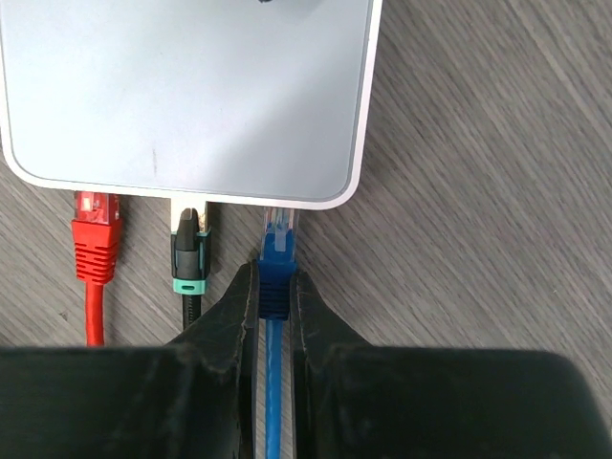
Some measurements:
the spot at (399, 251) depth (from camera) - 15.1 cm.
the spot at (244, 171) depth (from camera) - 11.8 cm.
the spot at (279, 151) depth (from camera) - 11.7 cm.
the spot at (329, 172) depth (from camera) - 11.9 cm.
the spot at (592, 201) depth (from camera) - 14.8 cm.
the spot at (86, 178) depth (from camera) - 11.6 cm.
